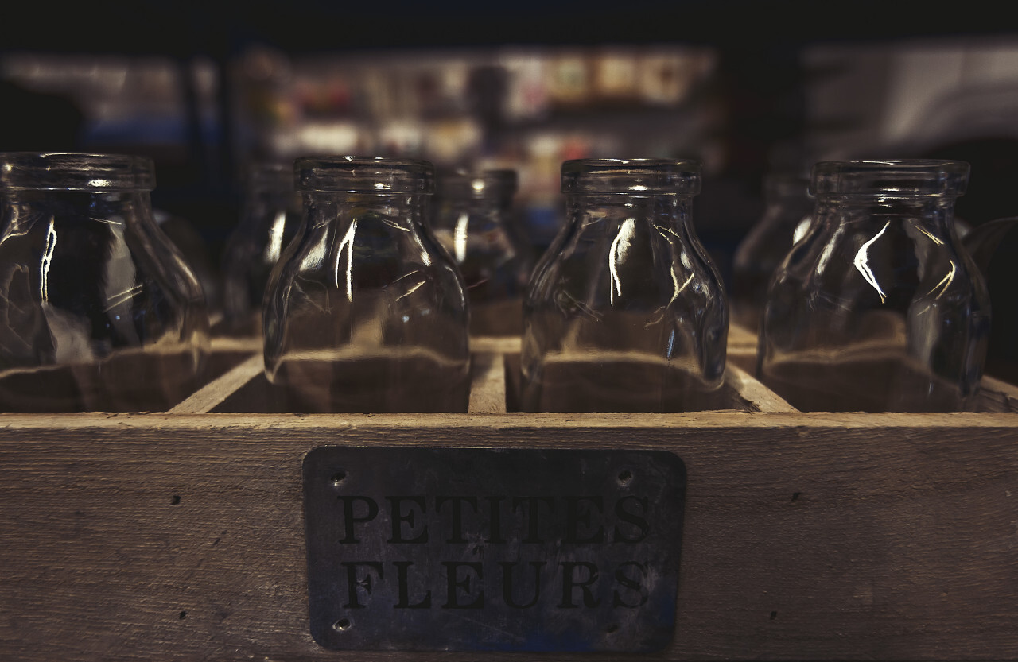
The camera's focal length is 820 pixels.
Measured from the camera, the blurred bottle in background at pixel x=258, y=243 is 13.6 inches away.
Measured from the camera, the clear glass milk bottle at pixel x=624, y=297 is 9.7 inches away.
Measured from the camera, the glass bottle at pixel x=367, y=295 is 9.7 inches away.
Measured from the camera, the metal label plate is 9.0 inches away.
The width across the clear glass milk bottle at pixel x=624, y=297 works out to 2.4 inches.
In the real world, the longest dimension of the metal label plate is about 4.1 inches.
The width of the glass bottle at pixel x=367, y=295 is 2.4 inches.
